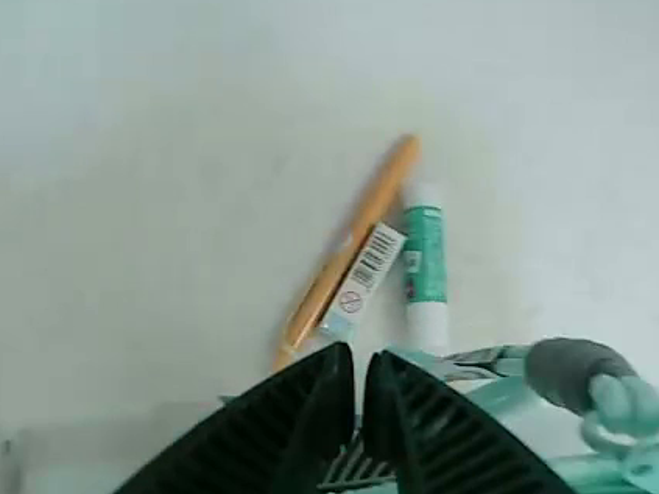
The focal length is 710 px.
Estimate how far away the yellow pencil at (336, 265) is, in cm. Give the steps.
Physical size: about 13.7 cm
Edges: (274, 365), (416, 137)
Size in pixels = sqrt((416 - 274)^2 + (365 - 137)^2) = 269 px
Distance = focal length * physical size / size in pixels = 710 * 13.7 / 269 = 36.2 cm
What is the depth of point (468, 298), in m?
0.358
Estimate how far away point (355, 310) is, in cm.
33.6
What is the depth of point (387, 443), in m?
0.122
